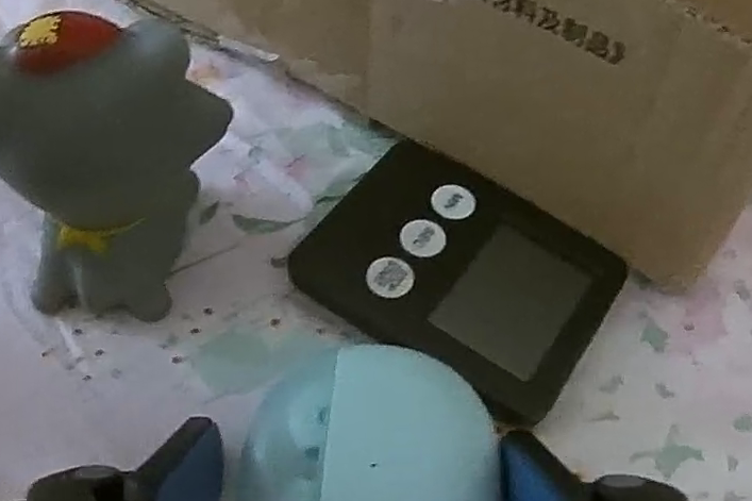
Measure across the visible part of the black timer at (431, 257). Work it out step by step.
True size ≈ 6.8 cm
Opposite edges: (340, 202), (583, 351)
Apparent size = √((583 − 340)² + (351 − 202)²) = 285 px
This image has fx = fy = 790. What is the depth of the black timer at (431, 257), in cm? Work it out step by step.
Distance = focal length × true size / apparent size = 790 × 6.8 / 285 = 18.8 cm
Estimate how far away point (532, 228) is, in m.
0.191
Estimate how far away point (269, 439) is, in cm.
13.7
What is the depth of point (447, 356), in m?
0.171
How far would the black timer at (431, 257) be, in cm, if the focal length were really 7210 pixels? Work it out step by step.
Distance = focal length × true size / apparent size = 7210 × 6.8 / 285 = 172.0 cm
